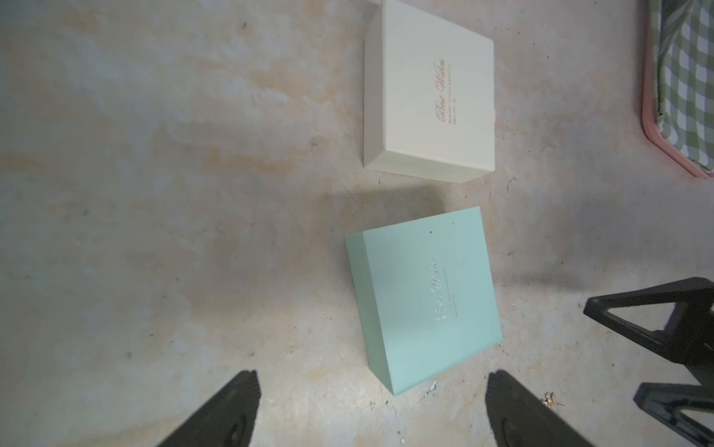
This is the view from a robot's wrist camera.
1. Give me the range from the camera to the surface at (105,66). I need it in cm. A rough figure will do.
That's 13 centimetres.
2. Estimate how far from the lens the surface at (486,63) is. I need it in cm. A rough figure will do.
The surface at (486,63) sits about 19 centimetres away.
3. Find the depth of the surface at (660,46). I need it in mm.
343 millimetres.
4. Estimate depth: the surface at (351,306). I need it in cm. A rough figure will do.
That's 17 centimetres.
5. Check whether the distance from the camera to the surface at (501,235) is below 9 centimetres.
no
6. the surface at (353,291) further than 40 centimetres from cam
no
